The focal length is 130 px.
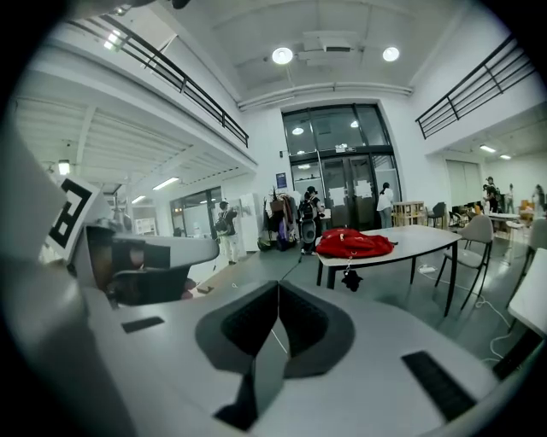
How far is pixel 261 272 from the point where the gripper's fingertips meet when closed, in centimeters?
233.8

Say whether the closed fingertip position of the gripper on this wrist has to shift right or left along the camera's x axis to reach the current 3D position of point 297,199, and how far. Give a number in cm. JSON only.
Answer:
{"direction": "right", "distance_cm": 52.7}

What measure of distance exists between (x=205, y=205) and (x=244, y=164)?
2564mm

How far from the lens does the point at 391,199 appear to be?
2.742 meters

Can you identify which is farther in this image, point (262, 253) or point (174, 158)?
point (262, 253)

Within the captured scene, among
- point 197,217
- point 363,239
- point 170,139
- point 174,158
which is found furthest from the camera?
point 197,217

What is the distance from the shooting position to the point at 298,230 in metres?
3.655

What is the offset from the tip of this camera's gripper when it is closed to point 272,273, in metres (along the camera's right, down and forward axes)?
(-0.095, 0.909, 2.032)

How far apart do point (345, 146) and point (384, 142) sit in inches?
57.23

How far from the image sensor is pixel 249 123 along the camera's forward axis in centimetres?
376.9

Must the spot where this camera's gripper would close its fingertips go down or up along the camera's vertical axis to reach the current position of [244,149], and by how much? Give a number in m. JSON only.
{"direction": "up", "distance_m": 1.769}

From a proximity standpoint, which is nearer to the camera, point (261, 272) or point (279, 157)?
point (261, 272)

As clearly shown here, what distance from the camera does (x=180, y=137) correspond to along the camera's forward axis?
154.4 cm

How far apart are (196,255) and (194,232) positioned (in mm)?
5757

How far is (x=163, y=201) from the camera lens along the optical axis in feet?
16.380

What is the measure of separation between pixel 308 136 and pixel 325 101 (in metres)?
1.374

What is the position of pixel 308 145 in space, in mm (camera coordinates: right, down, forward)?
(961, -2335, 3766)

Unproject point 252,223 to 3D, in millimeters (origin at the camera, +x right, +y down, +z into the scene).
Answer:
(-708, 138, 3540)

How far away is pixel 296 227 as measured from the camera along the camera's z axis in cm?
359.3

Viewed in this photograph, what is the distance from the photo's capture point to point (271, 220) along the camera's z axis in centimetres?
343.5

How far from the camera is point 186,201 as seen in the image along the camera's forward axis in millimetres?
4786

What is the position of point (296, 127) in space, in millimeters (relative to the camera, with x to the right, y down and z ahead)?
(607, -3060, 3810)

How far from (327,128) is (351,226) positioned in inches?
128.67

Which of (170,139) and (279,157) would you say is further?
(279,157)

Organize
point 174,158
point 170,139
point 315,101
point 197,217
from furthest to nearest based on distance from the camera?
point 197,217, point 315,101, point 174,158, point 170,139

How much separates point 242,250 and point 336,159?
394.2 cm

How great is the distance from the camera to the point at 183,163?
2.270 meters
